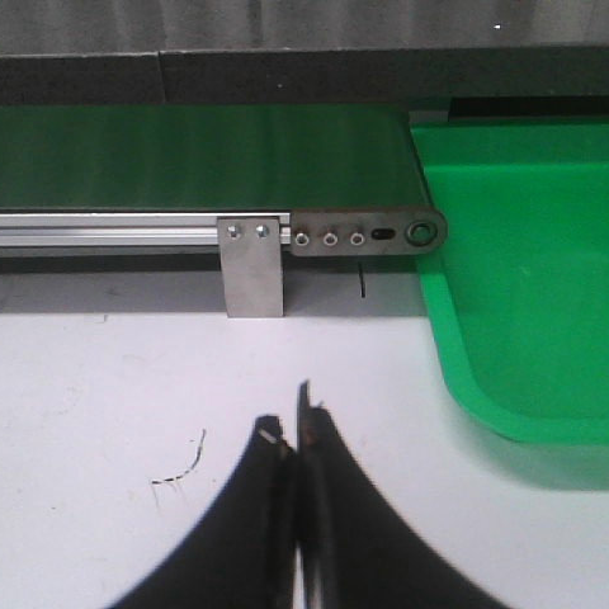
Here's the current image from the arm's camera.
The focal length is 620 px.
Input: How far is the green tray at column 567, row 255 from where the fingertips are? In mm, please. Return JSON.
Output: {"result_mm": 345}
